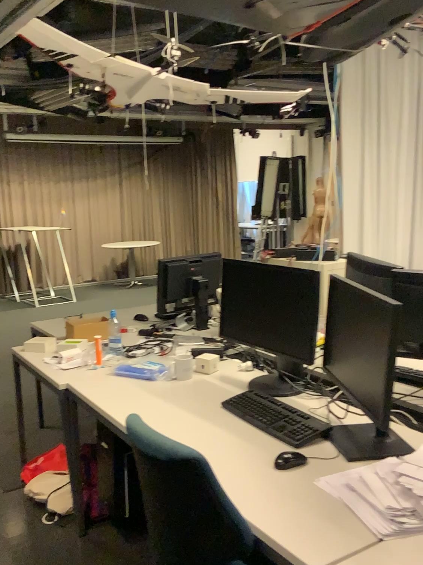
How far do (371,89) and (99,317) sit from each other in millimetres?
2736

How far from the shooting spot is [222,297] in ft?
8.75

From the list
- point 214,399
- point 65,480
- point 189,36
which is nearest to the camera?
point 214,399

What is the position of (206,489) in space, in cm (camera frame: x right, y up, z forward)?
(-1, -49, 143)

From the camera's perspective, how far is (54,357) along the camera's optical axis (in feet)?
9.85

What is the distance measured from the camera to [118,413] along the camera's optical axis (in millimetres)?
2325

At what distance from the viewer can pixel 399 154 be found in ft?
15.7

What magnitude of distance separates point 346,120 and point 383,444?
3.23 metres

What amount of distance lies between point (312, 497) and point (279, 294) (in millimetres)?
941

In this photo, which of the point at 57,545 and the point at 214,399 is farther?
the point at 57,545

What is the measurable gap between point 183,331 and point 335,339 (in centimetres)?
156

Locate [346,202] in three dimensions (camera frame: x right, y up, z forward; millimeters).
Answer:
(1077, 640, 4812)

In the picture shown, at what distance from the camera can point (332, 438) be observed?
196 centimetres

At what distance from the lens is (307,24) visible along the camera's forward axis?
5.07 feet

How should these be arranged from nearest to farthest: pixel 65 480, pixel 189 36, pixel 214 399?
1. pixel 214 399
2. pixel 65 480
3. pixel 189 36

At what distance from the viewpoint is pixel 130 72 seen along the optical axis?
114 inches

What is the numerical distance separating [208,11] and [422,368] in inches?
66.6

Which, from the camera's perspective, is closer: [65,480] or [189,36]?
[65,480]

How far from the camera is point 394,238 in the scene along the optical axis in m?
4.84

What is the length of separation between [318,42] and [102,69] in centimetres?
141

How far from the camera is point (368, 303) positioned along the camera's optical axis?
177 cm

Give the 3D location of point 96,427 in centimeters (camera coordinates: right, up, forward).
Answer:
(-49, -62, 254)

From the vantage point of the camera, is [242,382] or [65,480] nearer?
[242,382]
